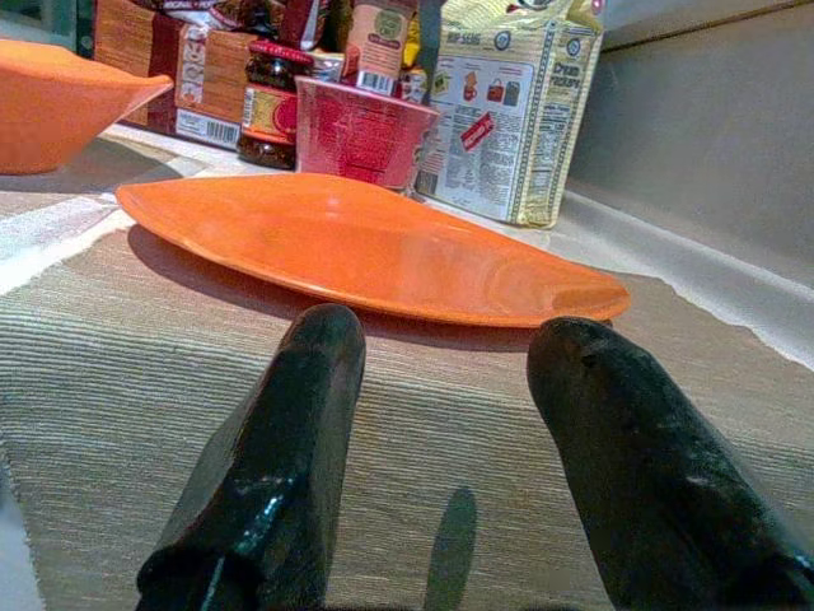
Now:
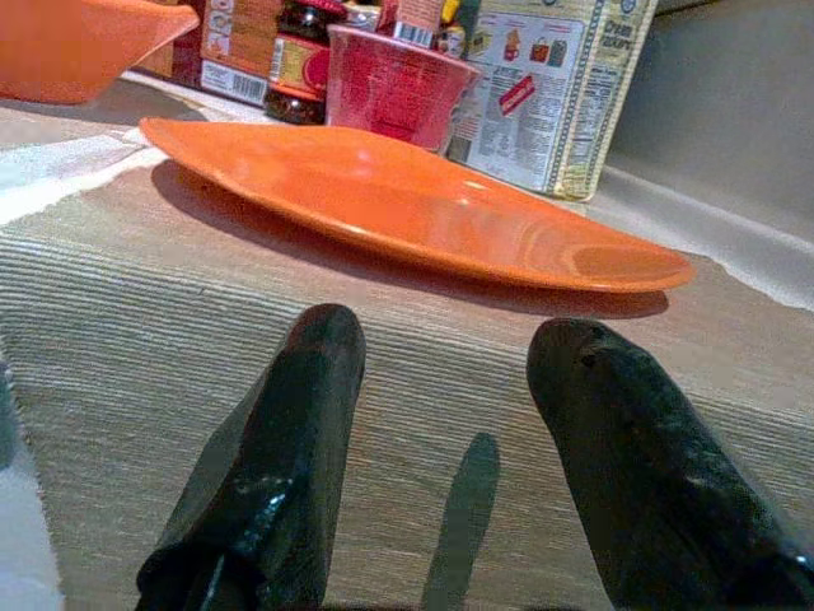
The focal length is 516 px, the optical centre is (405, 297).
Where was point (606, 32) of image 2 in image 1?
[555, 73]
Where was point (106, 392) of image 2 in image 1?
[90, 444]
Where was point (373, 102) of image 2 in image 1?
[340, 146]
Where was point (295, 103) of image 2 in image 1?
[267, 147]
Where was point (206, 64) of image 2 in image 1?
[180, 112]
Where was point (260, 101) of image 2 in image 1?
[233, 145]
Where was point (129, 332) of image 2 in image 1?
[109, 389]
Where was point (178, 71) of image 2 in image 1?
[154, 120]
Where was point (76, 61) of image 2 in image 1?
[55, 130]
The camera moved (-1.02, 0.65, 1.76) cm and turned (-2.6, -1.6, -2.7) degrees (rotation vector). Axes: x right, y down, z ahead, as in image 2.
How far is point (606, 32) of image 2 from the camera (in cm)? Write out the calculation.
Same point in image 1: (555, 73)
Lens distortion: small
With the camera's turn undone = (555, 73) rotated by (2.6, 1.6, 2.7) degrees = (585, 50)
Disparity in x = 585 - 606 = -21 px
Pixels from centre = 585 - 405 = 180 px
Depth = (focal length · move right - pixels from centre · move ahead) / disparity = (516 · (-1.02) - 180 · 1.76) / (-21) = (-526.32 - 316.8) / (-21) = -843.12 / (-21) = 40.1 cm
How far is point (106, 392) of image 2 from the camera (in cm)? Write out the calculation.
Same point in image 1: (90, 444)
Lens distortion: small
With the camera's turn undone = (90, 444) rotated by (2.6, 1.6, 2.7) degrees = (107, 403)
Disparity in y = 403 - 392 = 11 px
Pixels from centre = 403 - 297 = 106 px
Depth = (focal length · move down - pixels from centre · move ahead) / disparity = (516 · 0.65 - 106 · 1.76) / 11 = (335.4 - 186.56) / 11 = 148.84 / 11 = 13.5 cm
